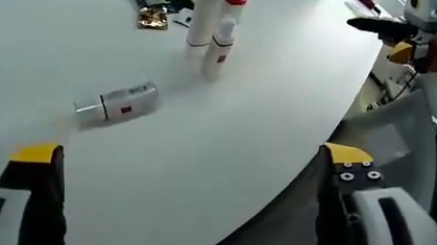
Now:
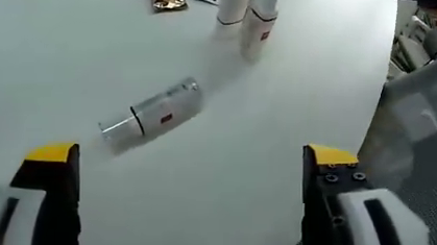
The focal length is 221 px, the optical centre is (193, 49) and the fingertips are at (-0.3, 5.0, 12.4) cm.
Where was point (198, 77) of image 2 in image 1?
[158, 83]
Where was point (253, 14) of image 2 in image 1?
[213, 39]
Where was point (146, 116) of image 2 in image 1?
[110, 105]
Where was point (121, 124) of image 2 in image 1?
[91, 108]
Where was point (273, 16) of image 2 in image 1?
[228, 42]
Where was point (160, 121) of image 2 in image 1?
[120, 110]
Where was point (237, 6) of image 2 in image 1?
[203, 32]
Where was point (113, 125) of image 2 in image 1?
[85, 107]
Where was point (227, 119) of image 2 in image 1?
[177, 121]
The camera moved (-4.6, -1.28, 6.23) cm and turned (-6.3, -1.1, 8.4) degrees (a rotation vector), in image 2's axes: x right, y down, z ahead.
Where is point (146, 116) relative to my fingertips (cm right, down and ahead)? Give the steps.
Same point in image 1: (110, 105)
Lens distortion: too large to triangulate
Depth ≈ 22.2 cm
Right of the camera ≈ -5.0 cm
Down from the camera ≈ 7.1 cm
Offset = (right, down, depth) - fingertips = (-5.0, 7.1, 22.2) - (-0.3, 5.0, 12.4) = (-4.7, 2.1, 9.8) cm
Between the fingers? no
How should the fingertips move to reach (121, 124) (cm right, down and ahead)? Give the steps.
Same point in image 1: (91, 108)
Lens distortion: too large to triangulate
Depth ≈ 21.9 cm
Right of the camera ≈ -7.8 cm
Down from the camera ≈ 8.1 cm
Offset = (right, down, depth) - fingertips = (-7.8, 8.1, 21.9) - (-0.3, 5.0, 12.4) = (-7.5, 3.1, 9.5) cm
Between the fingers? no
